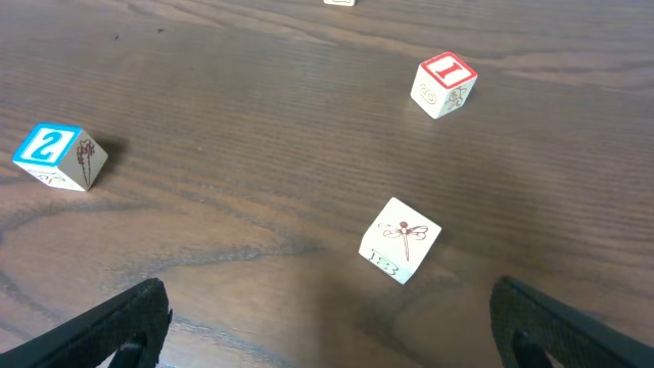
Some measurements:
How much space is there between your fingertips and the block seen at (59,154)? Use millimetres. 191 mm
